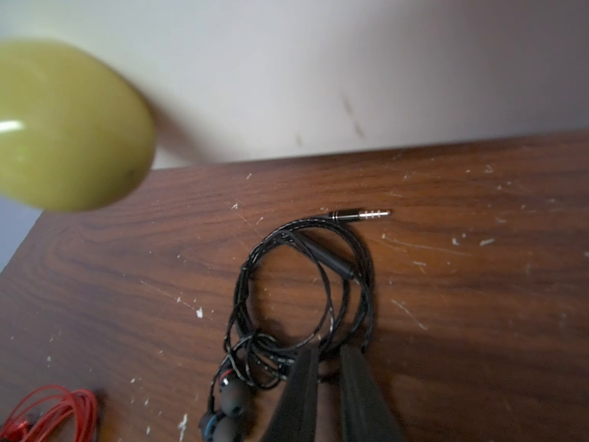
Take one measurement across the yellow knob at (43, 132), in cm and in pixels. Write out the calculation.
Actual size ≈ 3.2 cm
Edge pixels: (18, 199), (75, 49)
Size in pixels = sqrt((75 - 18)^2 + (199 - 49)^2) = 160 px
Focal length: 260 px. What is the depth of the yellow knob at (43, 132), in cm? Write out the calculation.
Depth = focal length * actual size / size in pixels = 260 * 3.2 / 160 = 5.2 cm
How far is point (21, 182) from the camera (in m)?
0.05
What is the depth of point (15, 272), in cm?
34.9
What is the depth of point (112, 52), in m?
0.06
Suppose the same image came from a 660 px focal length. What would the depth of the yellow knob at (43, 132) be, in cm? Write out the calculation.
Depth = focal length * actual size / size in pixels = 660 * 3.2 / 160 = 13.2 cm
